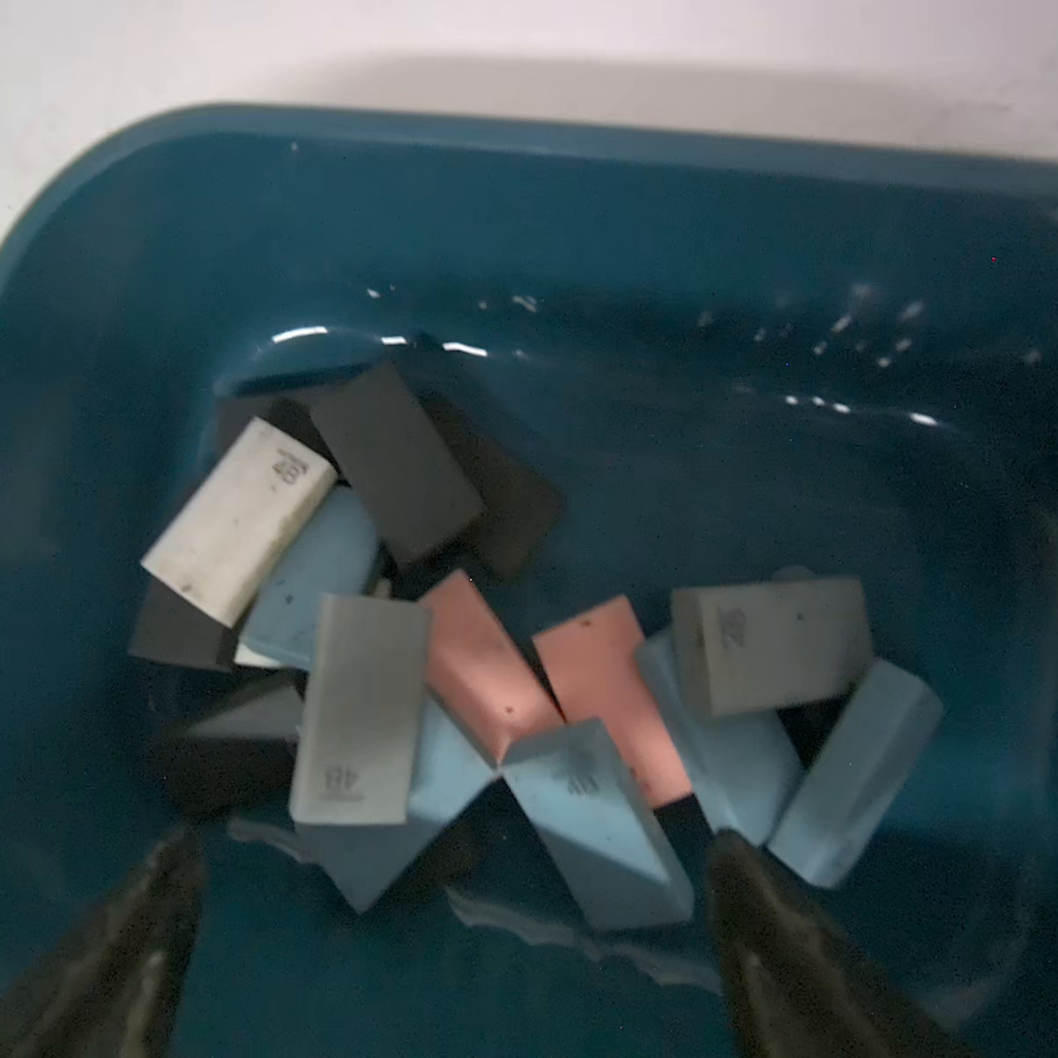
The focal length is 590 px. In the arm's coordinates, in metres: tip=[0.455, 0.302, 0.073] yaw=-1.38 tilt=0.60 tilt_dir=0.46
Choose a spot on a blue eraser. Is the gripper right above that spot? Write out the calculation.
Blue eraser: pixel (562, 769)
Spot straight below the gripper: (478, 782)
Error right in the picture ~ 0.019 m
Error up in the picture ~ 0.005 m
Picture right, in the arm's axes = (cos(yaw), sin(yaw)) = (cos(-1.38), sin(-1.38)) = (0.190, -0.982)
Picture up, in the arm's axes = (-sin(yaw), cos(yaw)) = (0.982, 0.190)
Move = error right * picture right + error up * picture up = 0.019 * (0.190, -0.982) + 0.005 * (0.982, 0.190) = (0.009, -0.018) m
New position = tip + move = (0.455, 0.302) + (0.009, -0.018) = (0.464, 0.284) m
Length of the move = sqrt(0.009**2 + (-0.018)**2) = 0.02012 m
Lined up (within 0.02 m)? 0.02012 >= 0.02, so no
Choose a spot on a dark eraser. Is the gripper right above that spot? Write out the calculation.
Dark eraser: pixel (421, 501)
Spot straight below the gripper: (478, 782)
Error right in the picture ~ -0.014 m
Error up in the picture ~ 0.061 m
Picture right, in the arm's axes = (cos(yaw), sin(yaw)) = (cos(-1.38), sin(-1.38)) = (0.190, -0.982)
Picture up, in the arm's axes = (-sin(yaw), cos(yaw)) = (0.982, 0.190)
Move = error right * picture right + error up * picture up = -0.014 * (0.190, -0.982) + 0.061 * (0.982, 0.190) = (0.057, 0.025) m
New position = tip + move = (0.455, 0.302) + (0.057, 0.025) = (0.512, 0.327) m
Length of the move = sqrt(0.057**2 + 0.025**2) = 0.062 m
Lined up (within 0.02 m)? 0.062 >= 0.02, so no
